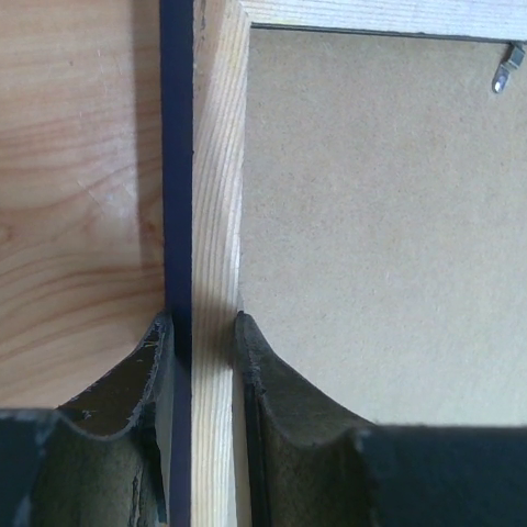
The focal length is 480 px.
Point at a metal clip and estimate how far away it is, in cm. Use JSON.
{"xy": [513, 60], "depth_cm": 17.9}
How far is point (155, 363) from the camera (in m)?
0.100
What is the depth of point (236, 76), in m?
0.123
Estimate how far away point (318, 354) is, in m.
0.182
